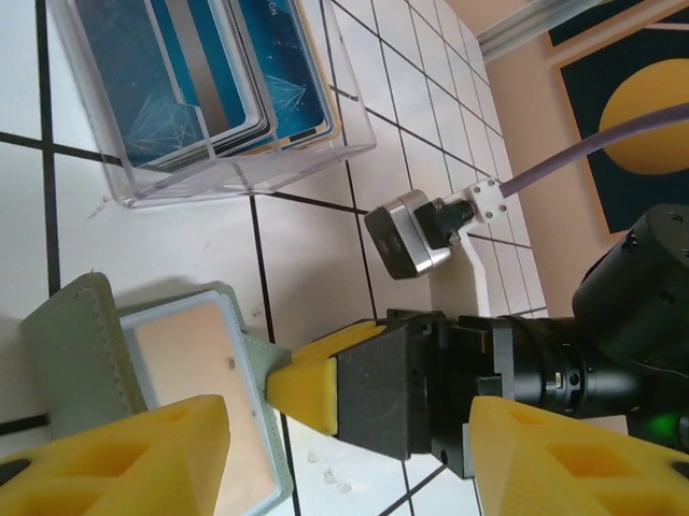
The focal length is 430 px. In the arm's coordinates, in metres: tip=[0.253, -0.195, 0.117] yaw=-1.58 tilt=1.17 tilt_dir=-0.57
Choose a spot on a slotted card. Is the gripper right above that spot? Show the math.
Slotted card: at (221, 70)
Spot straight below the gripper: (116, 431)
Gap right in the picture: about -0.014 m (measured parallel to the ground, though from here the point appears right of the landing spot)
Gap up in the picture: about 0.132 m
Picture right, in the arm's axes = (cos(yaw), sin(yaw)) = (cos(-1.58), sin(-1.58)) = (-0.009, -1.000)
Picture up, in the arm's axes = (-sin(yaw), cos(yaw)) = (1.000, -0.009)
Move = gap right * picture right + gap up * picture up = -0.014 * (-0.009, -1.000) + 0.132 * (1.000, -0.009) = (0.132, 0.013) m
Goal = tip + move = (0.253, -0.195) + (0.132, 0.013) = (0.385, -0.182) m
Length of the move = sqrt(0.132^2 + 0.013^2) = 0.133 m
Lined up (within 0.02 m)? 0.133 >= 0.02, so no
